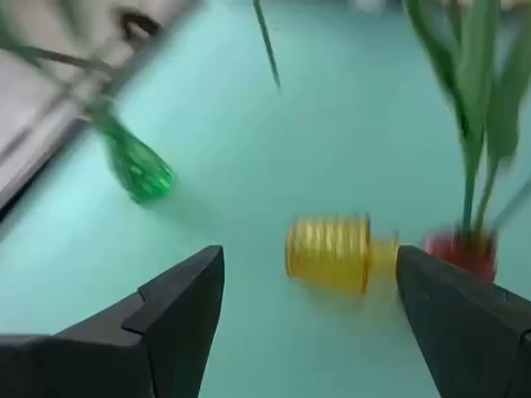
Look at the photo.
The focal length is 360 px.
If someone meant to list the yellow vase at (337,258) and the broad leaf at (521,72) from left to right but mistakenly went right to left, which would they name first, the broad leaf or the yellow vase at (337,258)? the broad leaf
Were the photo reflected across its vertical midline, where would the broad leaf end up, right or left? left
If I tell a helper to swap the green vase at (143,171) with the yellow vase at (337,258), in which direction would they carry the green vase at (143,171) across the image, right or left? right
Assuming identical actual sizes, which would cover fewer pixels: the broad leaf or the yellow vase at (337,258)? the yellow vase
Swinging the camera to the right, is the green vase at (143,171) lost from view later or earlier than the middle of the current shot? earlier
